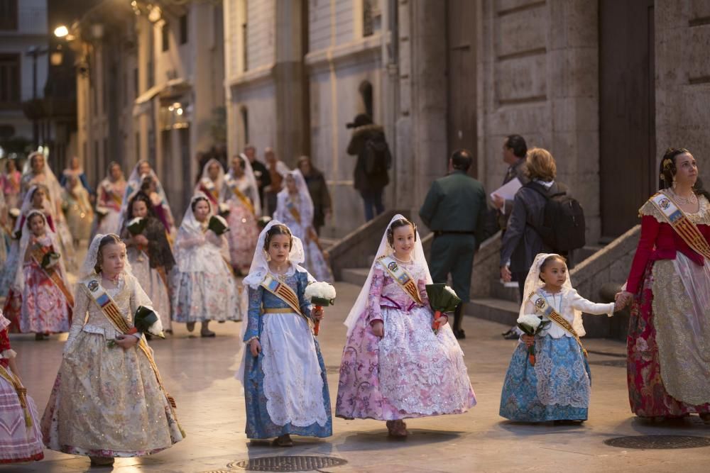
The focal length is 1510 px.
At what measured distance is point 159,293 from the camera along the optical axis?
1614 centimetres

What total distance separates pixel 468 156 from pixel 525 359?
531cm

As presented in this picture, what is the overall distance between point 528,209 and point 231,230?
36.3ft

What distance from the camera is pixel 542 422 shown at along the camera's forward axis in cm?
1024

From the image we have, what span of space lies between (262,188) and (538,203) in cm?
1343

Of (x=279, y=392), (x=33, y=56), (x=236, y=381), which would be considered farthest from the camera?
(x=33, y=56)

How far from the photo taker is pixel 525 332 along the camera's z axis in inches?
405

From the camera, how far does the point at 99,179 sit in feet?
199

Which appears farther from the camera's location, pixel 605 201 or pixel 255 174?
pixel 255 174

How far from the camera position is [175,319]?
16.3m

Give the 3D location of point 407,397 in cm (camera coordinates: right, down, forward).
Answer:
(34, 105, 979)

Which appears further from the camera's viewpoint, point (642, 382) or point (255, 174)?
point (255, 174)

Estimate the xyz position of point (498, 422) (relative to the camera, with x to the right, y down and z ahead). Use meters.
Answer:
(0.99, 1.28, 10.38)

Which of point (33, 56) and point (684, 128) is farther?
point (33, 56)

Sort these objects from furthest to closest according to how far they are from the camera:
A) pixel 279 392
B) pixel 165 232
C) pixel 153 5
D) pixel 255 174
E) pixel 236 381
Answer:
pixel 153 5
pixel 255 174
pixel 165 232
pixel 236 381
pixel 279 392

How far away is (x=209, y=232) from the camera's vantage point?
16688 millimetres

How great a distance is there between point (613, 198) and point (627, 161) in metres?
0.55

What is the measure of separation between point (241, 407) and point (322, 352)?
3.31 metres

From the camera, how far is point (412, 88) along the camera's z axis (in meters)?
22.2

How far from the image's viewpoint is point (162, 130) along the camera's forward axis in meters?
45.8

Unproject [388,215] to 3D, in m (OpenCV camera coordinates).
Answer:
(0.50, -0.32, 22.72)

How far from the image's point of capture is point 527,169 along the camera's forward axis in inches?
527

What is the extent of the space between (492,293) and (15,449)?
971cm
